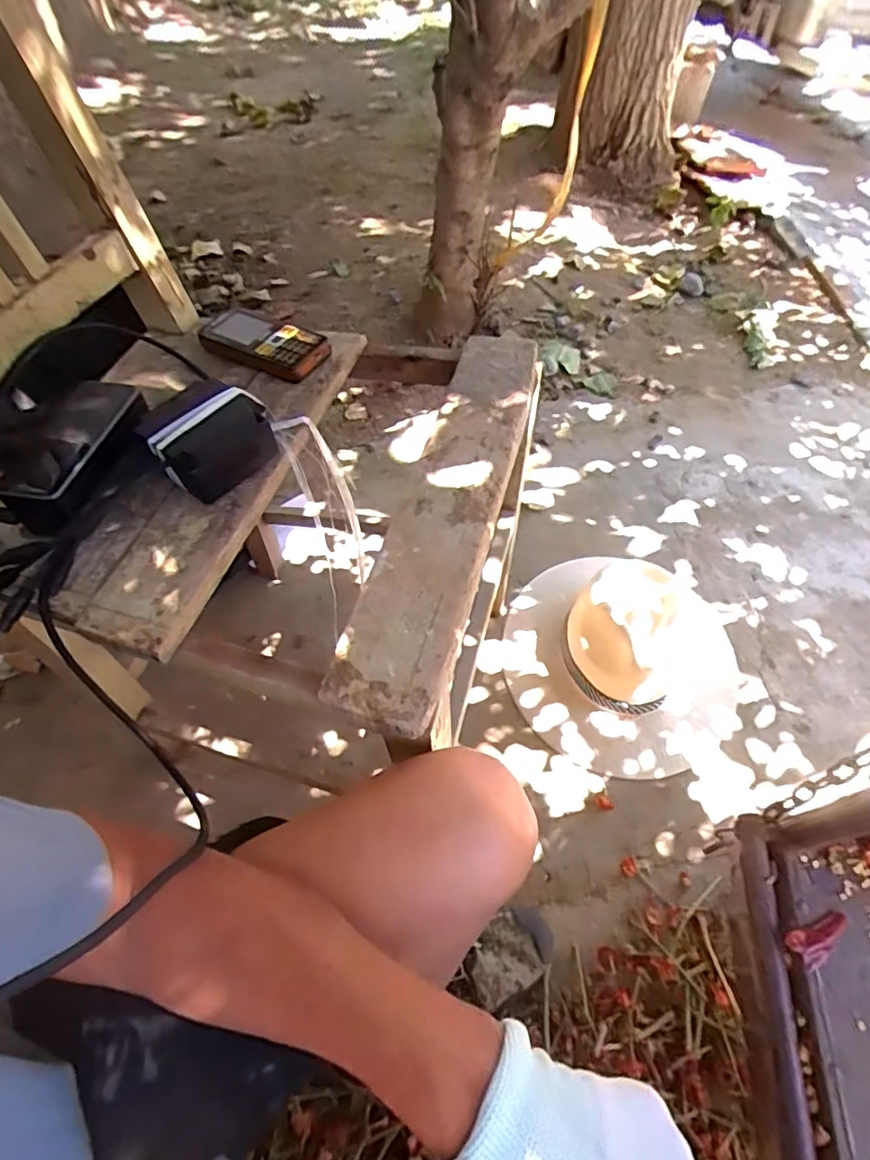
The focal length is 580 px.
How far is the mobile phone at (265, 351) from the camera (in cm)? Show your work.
Edges: (202, 326), (322, 364)
Real size parallel to the image plane ≈ 12.1 cm
Apparent size = √((322 - 202)² + (364 - 326)²) = 126 px
Distance from the camera = focal length · real size / apparent size = 580 · 12.1 / 126 = 55.7 cm
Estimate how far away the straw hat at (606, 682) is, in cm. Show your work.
Edges: (501, 669), (738, 669)
Real size parallel to the image plane ≈ 32.4 cm
Apparent size = 738 - 501 = 237 px
Distance from the camera = focal length · real size / apparent size = 580 · 32.4 / 237 = 79.3 cm
